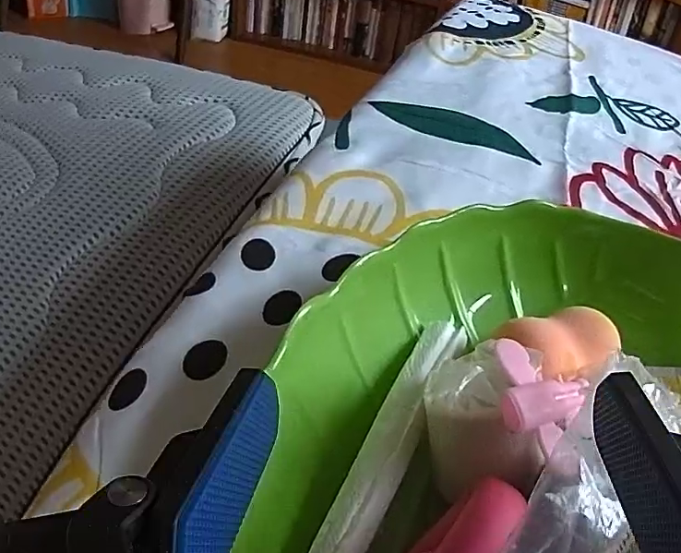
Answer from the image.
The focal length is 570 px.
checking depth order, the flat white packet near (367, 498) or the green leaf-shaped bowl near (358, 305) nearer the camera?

The flat white packet is nearer.

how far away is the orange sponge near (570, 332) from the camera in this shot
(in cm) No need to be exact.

That's 19 cm.

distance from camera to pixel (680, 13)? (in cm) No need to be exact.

I'd say 145 cm.

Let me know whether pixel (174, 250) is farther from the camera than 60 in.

no

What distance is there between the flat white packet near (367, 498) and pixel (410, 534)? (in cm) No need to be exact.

I'd say 2 cm.

